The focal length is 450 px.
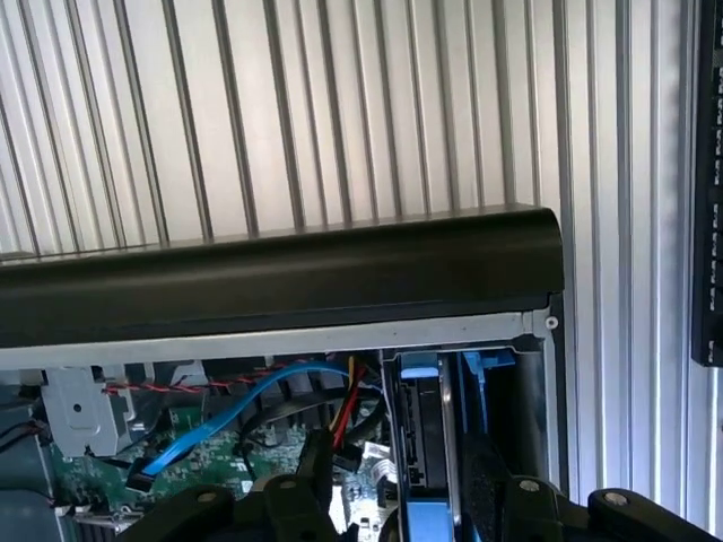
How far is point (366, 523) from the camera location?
0.375 metres

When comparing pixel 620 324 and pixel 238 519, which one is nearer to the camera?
pixel 238 519

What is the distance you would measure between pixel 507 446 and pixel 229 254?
0.574 ft

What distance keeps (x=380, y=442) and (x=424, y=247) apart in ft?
0.575

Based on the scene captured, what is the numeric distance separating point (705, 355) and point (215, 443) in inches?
15.25

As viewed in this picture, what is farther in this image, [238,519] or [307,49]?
[307,49]

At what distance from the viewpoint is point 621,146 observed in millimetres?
316

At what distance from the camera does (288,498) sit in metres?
0.092

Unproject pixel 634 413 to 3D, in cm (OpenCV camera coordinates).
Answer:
(21.9, 11.0, 35.2)

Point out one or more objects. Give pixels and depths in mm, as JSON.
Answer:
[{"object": "disk", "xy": [420, 442], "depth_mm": 210}]

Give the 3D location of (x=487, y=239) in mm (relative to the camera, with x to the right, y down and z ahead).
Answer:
(49, -14, 173)

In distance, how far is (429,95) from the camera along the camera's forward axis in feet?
1.071

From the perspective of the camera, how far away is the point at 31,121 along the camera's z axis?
0.370 m

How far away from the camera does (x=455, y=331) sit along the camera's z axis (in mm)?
179

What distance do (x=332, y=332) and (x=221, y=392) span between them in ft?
0.440

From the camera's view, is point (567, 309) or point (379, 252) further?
point (567, 309)

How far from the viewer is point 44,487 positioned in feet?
1.306

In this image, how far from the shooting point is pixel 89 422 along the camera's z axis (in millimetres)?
294
